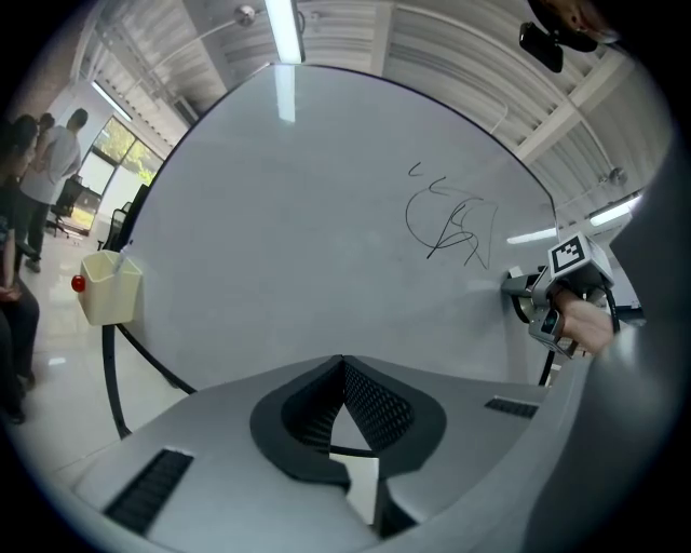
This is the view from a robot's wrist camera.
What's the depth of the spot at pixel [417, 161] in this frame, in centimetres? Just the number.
26.8
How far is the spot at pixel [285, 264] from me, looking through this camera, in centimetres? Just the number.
22.2
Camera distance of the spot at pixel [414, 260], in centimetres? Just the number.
24.3
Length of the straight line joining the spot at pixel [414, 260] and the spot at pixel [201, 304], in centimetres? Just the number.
34.1
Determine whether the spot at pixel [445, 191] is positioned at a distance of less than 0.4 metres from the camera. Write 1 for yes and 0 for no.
1
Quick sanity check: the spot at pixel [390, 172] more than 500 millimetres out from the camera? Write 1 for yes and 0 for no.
0
